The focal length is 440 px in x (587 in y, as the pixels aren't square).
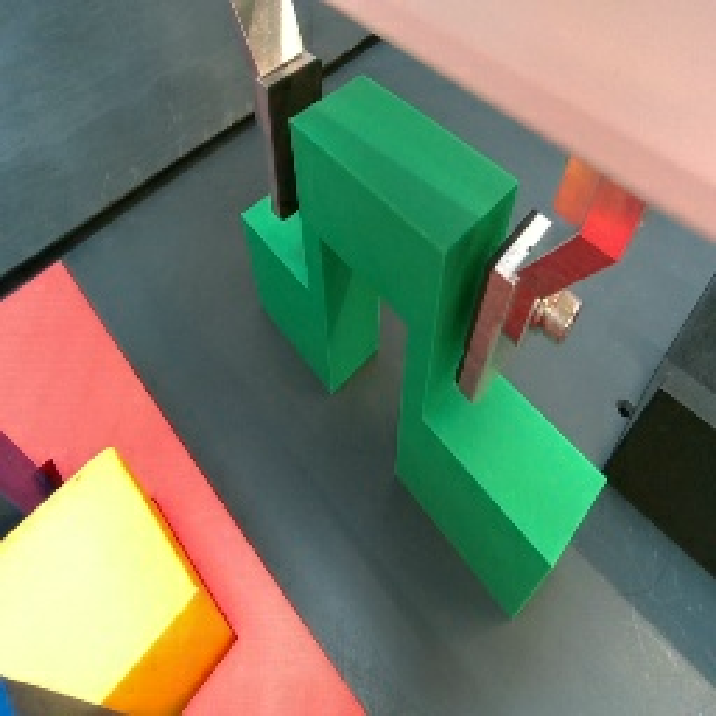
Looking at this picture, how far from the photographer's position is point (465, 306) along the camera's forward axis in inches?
4.97

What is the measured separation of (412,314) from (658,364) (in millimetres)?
149

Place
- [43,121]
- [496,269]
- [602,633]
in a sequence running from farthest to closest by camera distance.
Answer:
[43,121] > [602,633] > [496,269]

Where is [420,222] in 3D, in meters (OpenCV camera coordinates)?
(0.017, -0.025, 0.107)

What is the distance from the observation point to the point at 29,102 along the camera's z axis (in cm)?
24.1

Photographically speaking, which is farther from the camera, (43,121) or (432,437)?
(43,121)

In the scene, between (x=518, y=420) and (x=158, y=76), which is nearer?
(x=518, y=420)

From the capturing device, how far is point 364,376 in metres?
0.208

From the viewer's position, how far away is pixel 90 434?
0.442 ft

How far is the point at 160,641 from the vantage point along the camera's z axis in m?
0.084

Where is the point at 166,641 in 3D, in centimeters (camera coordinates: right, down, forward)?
(-3.6, 4.2, 8.6)

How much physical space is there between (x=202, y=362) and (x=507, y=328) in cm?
15.2

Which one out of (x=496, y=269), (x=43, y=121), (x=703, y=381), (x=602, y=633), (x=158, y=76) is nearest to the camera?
(x=496, y=269)

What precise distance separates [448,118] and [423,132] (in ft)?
0.679

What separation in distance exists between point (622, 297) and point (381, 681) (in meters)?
0.186

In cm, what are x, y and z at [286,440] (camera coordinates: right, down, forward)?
(-2.8, 2.6, 19.4)

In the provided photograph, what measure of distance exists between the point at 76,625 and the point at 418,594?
0.114 m

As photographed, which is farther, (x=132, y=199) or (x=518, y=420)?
(x=132, y=199)

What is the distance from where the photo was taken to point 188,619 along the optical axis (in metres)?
0.089

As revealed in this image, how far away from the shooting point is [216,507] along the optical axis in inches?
4.83

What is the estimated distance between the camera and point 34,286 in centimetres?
16.5

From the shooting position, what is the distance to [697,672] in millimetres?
148

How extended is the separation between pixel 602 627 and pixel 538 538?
0.186ft
